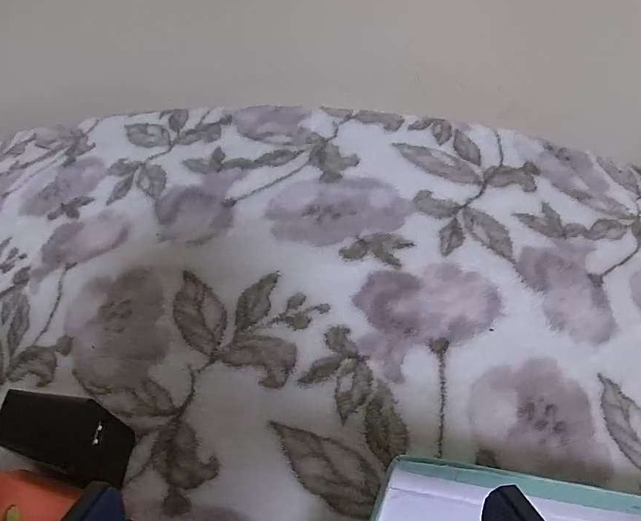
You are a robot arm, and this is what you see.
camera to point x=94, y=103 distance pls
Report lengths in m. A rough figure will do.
0.37 metres

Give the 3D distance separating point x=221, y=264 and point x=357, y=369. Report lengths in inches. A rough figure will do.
4 inches

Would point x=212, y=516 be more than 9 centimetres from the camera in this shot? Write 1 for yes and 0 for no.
1

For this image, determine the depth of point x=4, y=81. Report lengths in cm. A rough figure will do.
36 centimetres

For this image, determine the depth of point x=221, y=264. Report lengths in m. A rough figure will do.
0.23 metres

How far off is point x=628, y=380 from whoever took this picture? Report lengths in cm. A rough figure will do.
18 centimetres

